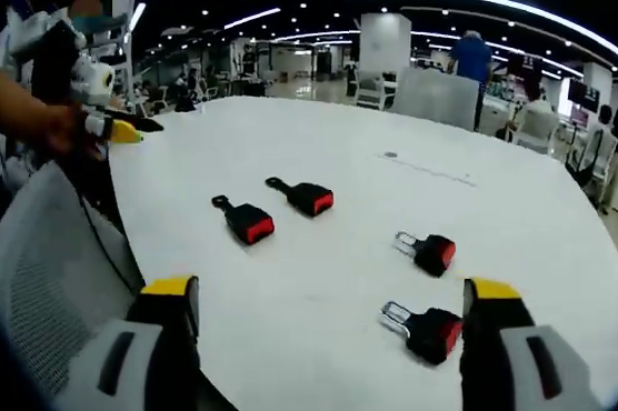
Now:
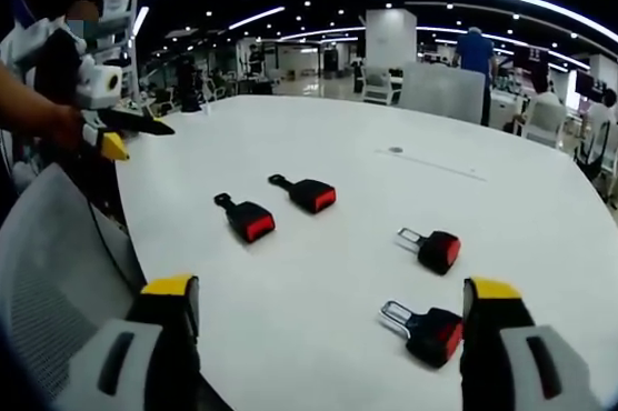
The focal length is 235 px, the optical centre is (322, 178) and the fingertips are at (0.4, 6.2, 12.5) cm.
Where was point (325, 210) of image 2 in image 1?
[323, 213]
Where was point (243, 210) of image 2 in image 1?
[242, 212]
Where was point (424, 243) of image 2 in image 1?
[420, 247]
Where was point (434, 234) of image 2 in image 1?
[429, 238]
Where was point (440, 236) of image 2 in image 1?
[436, 239]
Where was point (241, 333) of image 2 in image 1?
[239, 336]
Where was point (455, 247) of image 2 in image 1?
[450, 250]
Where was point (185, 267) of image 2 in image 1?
[184, 267]
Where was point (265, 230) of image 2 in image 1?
[264, 232]
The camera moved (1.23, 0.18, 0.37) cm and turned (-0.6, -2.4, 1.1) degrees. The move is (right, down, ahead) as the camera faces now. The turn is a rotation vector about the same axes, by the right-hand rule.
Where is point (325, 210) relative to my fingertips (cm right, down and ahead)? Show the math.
Same point in image 1: (323, 213)
Lens distortion: small
Without the rotation = (323, 213) rotated by (0.6, 2.4, -1.1) degrees = (333, 210)
Shift in x = 333 - 325 = 8 px, too small to triangulate
Depth by eye ≈ 37.5 cm
Right of the camera = (x - centre x) * depth / focal length = (325 - 322) * 37.5 / 235 = 0.5 cm
Down from the camera = (y - centre y) * depth / focal length = (210 - 178) * 37.5 / 235 = 5.1 cm
Offset = (right, down, depth) - fingertips = (0.5, 5.1, 37.5) - (0.4, 6.2, 12.5) = (0.1, -1.1, 25.0) cm
Would closing now pinch that exact spot? no
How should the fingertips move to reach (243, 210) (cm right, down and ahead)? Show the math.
Same point in image 1: (242, 212)
Lens distortion: too large to triangulate
Depth by eye ≈ 32.9 cm
Right of the camera ≈ -11.5 cm
Down from the camera ≈ 4.7 cm
Offset = (right, down, depth) - fingertips = (-11.5, 4.7, 32.9) - (0.4, 6.2, 12.5) = (-11.9, -1.5, 20.4) cm
Would closing now pinch that exact spot? no
